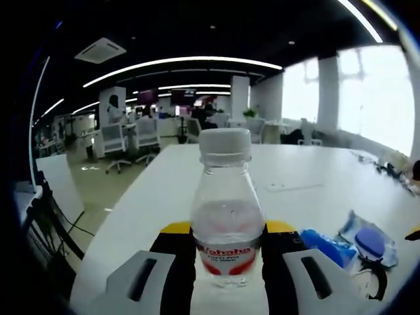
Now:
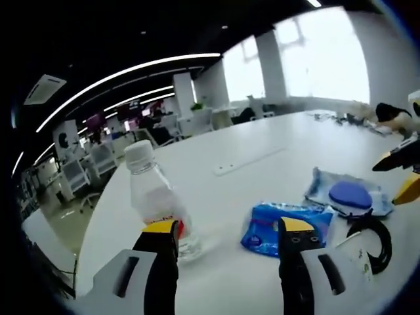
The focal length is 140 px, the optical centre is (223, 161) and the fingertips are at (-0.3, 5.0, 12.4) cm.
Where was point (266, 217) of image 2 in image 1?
[312, 242]
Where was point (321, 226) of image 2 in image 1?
[345, 259]
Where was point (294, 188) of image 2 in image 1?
[331, 222]
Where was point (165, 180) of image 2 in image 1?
[255, 195]
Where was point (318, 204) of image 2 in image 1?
[346, 241]
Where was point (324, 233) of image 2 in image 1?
[345, 264]
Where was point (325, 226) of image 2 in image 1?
[347, 259]
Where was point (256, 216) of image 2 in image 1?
[305, 239]
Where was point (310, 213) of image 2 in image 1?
[339, 246]
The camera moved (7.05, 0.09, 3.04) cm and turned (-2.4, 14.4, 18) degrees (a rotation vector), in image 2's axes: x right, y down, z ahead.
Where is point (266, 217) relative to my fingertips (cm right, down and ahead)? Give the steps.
Same point in image 1: (312, 242)
Lens distortion: too large to triangulate
Depth ≈ 19.1 cm
Right of the camera ≈ 6.4 cm
Down from the camera ≈ 8.4 cm
From the fingertips = (right, down, depth) - fingertips = (6.4, 8.4, 19.1) - (-0.3, 5.0, 12.4) = (6.7, 3.4, 6.7) cm
Is that point where the fingertips would close? no
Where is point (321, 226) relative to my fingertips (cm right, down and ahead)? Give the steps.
Same point in image 1: (345, 259)
Lens distortion: too large to triangulate
Depth ≈ 14.7 cm
Right of the camera ≈ 14.1 cm
Down from the camera ≈ 9.4 cm
From the fingertips = (right, down, depth) - fingertips = (14.1, 9.4, 14.7) - (-0.3, 5.0, 12.4) = (14.4, 4.4, 2.3) cm
Is that point where the fingertips would close? no
